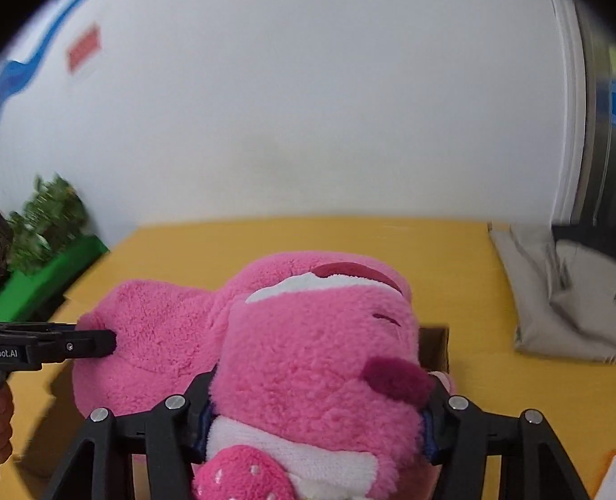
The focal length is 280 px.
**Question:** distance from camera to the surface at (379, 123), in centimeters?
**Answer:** 55.2 centimeters

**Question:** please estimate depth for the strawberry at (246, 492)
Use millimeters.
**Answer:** 43 millimeters

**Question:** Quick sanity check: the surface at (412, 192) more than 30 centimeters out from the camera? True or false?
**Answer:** True

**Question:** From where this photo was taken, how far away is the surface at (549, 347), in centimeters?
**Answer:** 25.5 centimeters

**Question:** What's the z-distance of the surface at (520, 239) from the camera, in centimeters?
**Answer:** 44.2 centimeters

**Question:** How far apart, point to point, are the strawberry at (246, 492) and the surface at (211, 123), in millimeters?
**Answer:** 737 millimeters

